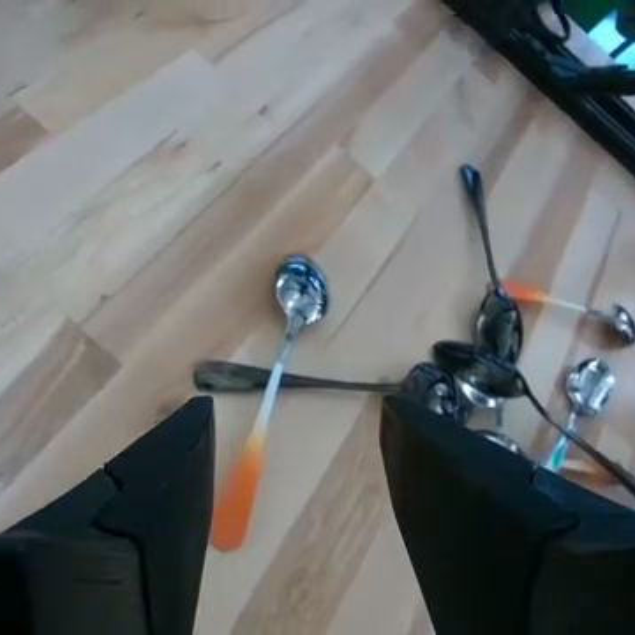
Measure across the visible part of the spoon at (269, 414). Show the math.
Physical size ≈ 19.1 cm
Opposite edges: (235, 548), (310, 259)
Size in pixels = √((310 - 235)² + (548 - 259)²) = 299 px
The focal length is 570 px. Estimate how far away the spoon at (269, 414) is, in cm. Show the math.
Depth = focal length · physical size / size in pixels = 570 · 19.1 / 299 = 36.4 cm
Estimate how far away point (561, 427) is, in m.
0.43
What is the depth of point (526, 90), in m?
0.61
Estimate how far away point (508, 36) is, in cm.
61.0
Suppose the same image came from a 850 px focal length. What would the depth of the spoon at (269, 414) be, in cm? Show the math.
Depth = focal length · physical size / size in pixels = 850 · 19.1 / 299 = 54.3 cm
